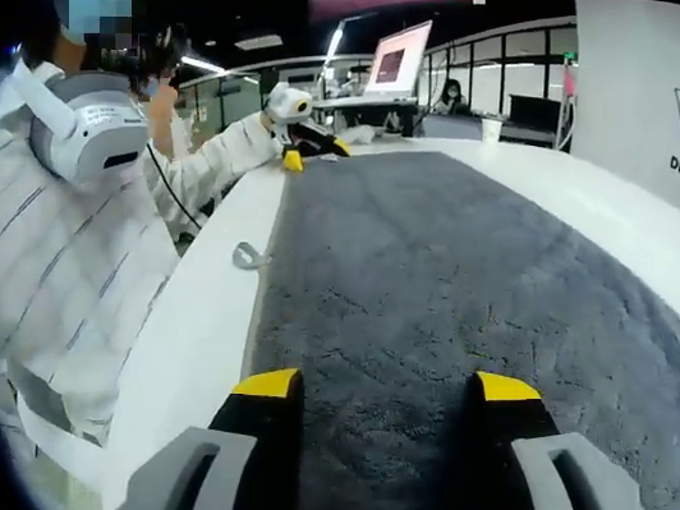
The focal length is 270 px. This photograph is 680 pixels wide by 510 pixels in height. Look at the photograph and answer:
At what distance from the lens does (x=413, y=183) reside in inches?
14.28

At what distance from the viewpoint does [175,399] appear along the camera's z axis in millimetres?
113

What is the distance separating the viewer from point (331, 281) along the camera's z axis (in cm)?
18.8

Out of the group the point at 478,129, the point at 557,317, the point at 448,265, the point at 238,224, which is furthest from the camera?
the point at 478,129

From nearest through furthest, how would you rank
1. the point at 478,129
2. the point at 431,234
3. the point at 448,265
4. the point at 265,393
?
the point at 265,393 → the point at 448,265 → the point at 431,234 → the point at 478,129

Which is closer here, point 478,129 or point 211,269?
point 211,269

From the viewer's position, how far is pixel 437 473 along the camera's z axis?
74 mm

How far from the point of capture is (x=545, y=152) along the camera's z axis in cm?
71.3

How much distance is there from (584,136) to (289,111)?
284.2cm

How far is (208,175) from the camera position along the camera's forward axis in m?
0.504

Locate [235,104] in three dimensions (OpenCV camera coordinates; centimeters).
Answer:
(-270.6, -366.7, 560.9)

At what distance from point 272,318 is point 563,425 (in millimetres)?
171

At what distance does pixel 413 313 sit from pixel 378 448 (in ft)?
0.274

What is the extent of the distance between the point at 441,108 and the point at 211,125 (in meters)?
5.607

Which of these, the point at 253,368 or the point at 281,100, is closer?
the point at 253,368

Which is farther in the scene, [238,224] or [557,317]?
[238,224]

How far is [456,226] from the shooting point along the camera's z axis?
0.245m

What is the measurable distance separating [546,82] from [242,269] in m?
4.353

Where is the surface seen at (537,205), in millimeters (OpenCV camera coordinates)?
(262, -68, 288)

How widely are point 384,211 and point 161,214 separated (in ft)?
1.477

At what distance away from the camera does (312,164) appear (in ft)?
1.643

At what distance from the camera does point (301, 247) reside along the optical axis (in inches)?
9.12

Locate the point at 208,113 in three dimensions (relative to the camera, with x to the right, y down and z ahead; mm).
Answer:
(-3462, -3529, 5629)
